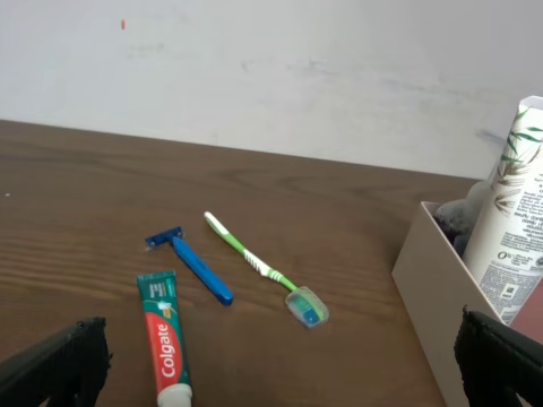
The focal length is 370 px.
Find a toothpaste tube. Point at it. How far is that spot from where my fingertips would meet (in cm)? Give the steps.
Where the fingertips would meet: pixel (272, 334), depth ≈ 9.5 cm
Toothpaste tube: pixel (155, 284), depth ≈ 31.9 cm
Ahead = object depth − fingertip depth = 31.9 − 9.5 = 22.4 cm
Right of the fingertips ≈ -10.4 cm
Down from the fingertips ≈ 3.6 cm
Distance = √(ahead² + right² + down²) = √(22.4² + (-10.4)² + 3.6²) = 25.0 cm
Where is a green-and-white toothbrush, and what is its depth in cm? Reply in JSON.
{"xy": [307, 305], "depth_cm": 31.8}
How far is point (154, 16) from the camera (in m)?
0.515
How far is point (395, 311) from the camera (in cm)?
34.8
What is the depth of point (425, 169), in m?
0.646
